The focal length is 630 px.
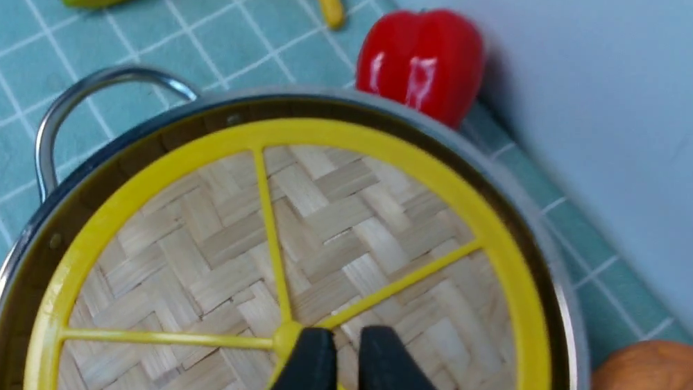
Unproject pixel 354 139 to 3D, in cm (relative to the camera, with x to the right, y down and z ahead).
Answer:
(0.4, -2.7, 30.8)

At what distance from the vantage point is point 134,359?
261mm

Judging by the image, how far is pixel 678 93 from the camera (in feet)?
0.913

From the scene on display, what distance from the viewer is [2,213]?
0.401 m

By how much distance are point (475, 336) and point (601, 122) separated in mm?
142

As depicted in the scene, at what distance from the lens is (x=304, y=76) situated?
0.447 m

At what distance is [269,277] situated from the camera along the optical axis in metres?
0.275

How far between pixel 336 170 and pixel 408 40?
0.335ft

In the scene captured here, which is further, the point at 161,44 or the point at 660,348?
the point at 161,44

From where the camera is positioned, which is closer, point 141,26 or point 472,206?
point 472,206

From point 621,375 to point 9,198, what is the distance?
0.375 m

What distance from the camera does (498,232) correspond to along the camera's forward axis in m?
0.291

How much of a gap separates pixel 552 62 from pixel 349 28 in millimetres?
167

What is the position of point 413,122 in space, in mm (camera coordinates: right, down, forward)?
(33, -36, 318)

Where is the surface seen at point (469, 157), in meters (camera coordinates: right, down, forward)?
(0.061, -0.018, 0.315)

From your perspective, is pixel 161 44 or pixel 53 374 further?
pixel 161 44

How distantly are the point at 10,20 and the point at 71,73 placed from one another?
7.1 centimetres

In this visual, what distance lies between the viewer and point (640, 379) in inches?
11.82

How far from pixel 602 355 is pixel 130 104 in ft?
1.122

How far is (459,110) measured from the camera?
0.366 metres

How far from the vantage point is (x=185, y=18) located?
1.530ft
